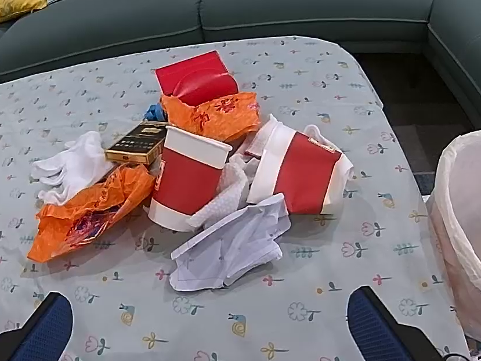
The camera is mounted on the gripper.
### Sweeping the orange wrapper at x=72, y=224 away from the red cup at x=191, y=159 means moving it which way in the image, left or right?
(1) right (2) left
(2) left

### Passing an item from the spot of the orange wrapper to the spot of the red cup, which image direction does it move: left or right?
(1) left (2) right
(2) right

### Cropping slivers off the image's lower edge, which object is lost sooner, the orange wrapper or the red cup?
(1) the red cup (2) the orange wrapper
(2) the orange wrapper

